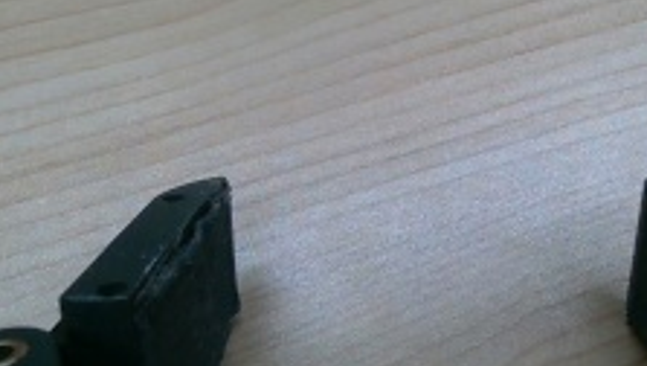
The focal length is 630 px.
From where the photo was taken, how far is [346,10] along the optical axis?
14.1 centimetres

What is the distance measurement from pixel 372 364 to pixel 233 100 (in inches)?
2.39

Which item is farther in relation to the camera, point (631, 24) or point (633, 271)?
point (631, 24)

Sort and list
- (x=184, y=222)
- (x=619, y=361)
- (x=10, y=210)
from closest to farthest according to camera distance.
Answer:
(x=184, y=222)
(x=619, y=361)
(x=10, y=210)

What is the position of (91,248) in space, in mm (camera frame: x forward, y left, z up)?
(117, 42, -12)

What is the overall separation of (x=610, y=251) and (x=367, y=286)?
4.4 centimetres

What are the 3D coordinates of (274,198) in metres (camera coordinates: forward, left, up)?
(0.119, 0.009, -0.003)

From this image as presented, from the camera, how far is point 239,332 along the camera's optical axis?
0.354 feet

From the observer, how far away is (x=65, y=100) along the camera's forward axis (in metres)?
0.134

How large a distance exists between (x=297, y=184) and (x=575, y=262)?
0.174ft

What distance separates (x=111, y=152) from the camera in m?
0.127

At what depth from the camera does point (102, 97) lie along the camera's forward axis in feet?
0.438

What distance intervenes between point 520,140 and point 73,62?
9.5 centimetres

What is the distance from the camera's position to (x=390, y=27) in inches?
5.43

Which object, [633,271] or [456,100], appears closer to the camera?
[633,271]

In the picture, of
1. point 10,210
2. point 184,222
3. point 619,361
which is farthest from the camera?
point 10,210

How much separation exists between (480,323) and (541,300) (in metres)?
0.012

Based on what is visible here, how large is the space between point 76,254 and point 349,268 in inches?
1.94

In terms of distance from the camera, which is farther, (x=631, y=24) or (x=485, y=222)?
(x=631, y=24)

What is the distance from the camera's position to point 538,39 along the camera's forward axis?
0.134 m

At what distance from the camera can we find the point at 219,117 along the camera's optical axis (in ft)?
0.424

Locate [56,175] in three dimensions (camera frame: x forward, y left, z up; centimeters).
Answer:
(12.5, 5.1, 0.1)

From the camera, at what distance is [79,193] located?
0.123 m
